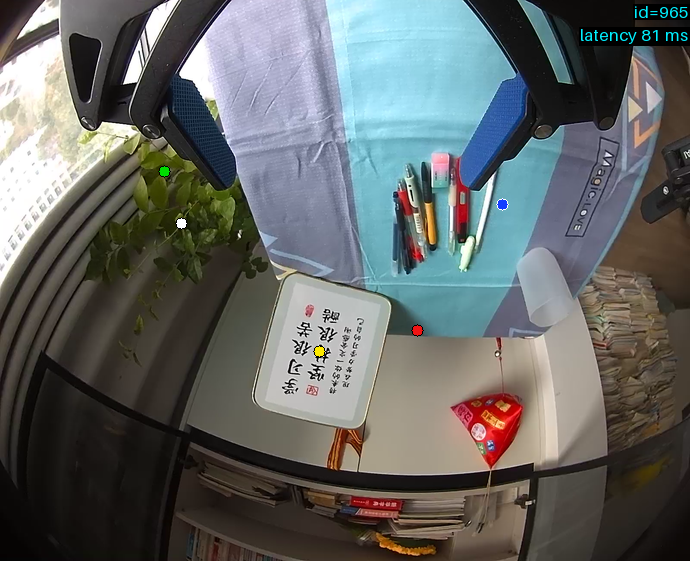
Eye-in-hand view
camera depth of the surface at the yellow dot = 0.421 m.
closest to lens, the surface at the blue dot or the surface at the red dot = The surface at the blue dot.
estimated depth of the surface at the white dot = 0.485 m.
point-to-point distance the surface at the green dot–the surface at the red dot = 0.709 m.
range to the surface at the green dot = 0.519 m.
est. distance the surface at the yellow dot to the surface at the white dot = 0.390 m.
